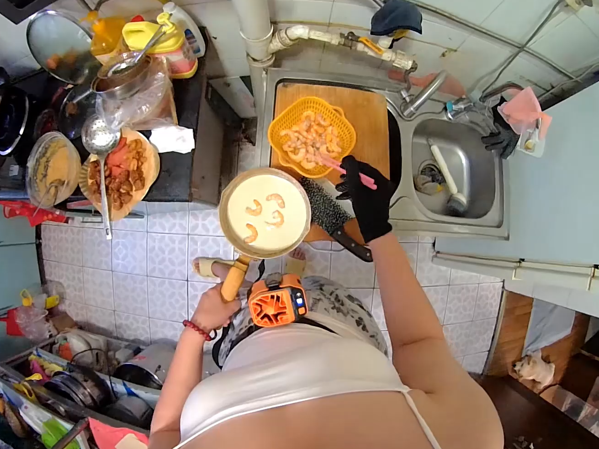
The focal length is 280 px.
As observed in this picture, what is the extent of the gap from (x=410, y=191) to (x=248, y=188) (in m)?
0.414

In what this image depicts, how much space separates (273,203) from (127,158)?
40.5cm

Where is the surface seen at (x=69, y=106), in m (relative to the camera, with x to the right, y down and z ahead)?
(-0.710, -0.373, 0.601)

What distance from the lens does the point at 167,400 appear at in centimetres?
35.5

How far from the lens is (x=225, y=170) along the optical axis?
1.246 meters

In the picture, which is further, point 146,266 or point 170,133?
point 146,266

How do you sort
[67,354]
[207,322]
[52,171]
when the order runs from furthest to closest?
[67,354]
[52,171]
[207,322]

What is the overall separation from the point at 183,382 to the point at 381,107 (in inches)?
28.98

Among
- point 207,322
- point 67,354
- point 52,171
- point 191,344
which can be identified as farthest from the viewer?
point 67,354

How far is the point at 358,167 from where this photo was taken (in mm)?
441

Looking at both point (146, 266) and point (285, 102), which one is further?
point (146, 266)

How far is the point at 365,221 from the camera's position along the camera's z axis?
0.455 meters

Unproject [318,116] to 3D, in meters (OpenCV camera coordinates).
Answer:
(0.047, -0.252, 0.625)

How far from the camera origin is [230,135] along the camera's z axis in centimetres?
127.1

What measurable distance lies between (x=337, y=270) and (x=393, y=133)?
86.1cm

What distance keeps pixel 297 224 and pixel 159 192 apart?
1.186 ft

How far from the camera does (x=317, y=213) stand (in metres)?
0.627

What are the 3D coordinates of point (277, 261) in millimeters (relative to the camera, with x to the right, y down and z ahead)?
(-111, 187, 1414)

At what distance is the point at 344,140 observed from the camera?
610mm

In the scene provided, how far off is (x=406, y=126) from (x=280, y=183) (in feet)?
1.284

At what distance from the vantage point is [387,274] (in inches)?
17.69

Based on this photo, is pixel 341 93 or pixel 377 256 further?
pixel 341 93

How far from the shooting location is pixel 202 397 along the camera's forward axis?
26.6 cm
